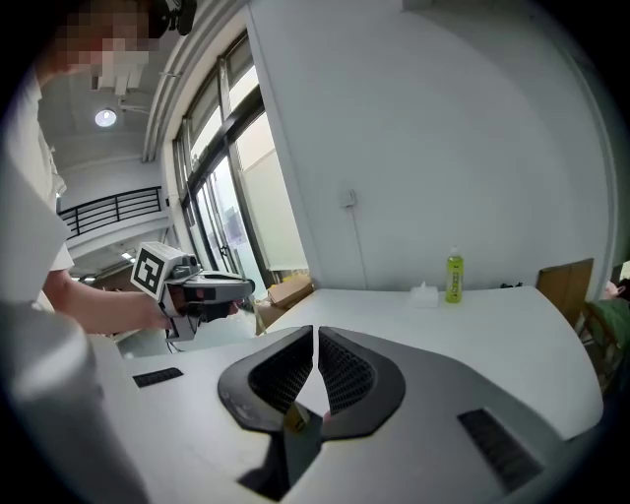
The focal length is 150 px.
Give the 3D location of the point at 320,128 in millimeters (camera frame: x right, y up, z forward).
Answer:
(32, 693, 686)

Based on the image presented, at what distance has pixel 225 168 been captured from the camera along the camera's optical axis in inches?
63.36

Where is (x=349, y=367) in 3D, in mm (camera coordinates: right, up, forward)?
(18, -59, 65)

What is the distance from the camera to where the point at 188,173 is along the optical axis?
2.16 m

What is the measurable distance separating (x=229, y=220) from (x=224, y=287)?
1.99 m

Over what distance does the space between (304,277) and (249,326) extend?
58.89 inches

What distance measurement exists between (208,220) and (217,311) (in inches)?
104.08

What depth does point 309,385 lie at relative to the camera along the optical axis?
0.33 meters

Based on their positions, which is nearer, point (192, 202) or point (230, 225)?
point (230, 225)

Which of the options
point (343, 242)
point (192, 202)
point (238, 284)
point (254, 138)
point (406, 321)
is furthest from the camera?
point (192, 202)

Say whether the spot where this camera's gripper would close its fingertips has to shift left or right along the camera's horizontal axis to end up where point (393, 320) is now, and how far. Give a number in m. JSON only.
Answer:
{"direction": "right", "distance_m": 0.293}

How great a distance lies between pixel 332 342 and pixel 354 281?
81.7cm

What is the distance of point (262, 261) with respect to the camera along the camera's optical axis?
5.520 feet

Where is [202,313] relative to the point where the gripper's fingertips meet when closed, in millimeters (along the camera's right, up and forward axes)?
(-183, -50, 100)

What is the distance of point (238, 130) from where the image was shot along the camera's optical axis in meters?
1.30

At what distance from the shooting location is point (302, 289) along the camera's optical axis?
2.931 ft

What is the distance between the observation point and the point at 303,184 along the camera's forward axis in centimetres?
84.2

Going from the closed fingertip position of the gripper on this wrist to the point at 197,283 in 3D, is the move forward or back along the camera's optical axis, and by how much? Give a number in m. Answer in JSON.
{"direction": "forward", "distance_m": 0.074}

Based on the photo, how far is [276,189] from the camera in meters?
1.29

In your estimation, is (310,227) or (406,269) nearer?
(406,269)

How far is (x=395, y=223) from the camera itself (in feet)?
2.16

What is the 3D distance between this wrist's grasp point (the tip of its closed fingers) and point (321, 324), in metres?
0.54

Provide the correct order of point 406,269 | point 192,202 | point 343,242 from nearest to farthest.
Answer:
1. point 406,269
2. point 343,242
3. point 192,202

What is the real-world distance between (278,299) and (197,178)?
260.3 cm

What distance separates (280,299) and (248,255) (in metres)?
1.19

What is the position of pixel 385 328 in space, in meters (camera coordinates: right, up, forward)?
(0.245, -0.262, 0.457)

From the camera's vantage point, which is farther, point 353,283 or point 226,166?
point 226,166
